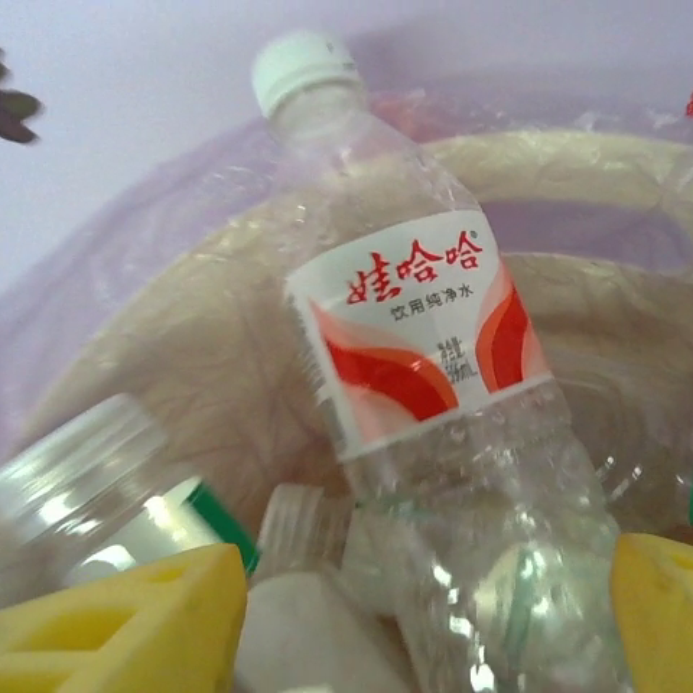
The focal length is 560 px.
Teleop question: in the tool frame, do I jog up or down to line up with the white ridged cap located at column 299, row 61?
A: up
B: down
A: up
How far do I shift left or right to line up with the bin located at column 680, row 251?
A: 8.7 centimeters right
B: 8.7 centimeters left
A: 8.7 centimeters right
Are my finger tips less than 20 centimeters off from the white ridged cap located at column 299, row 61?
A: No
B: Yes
B: Yes
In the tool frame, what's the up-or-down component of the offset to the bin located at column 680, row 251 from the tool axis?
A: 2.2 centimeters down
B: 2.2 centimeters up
B: 2.2 centimeters up
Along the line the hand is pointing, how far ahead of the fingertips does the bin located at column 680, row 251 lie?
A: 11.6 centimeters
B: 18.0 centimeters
A: 11.6 centimeters
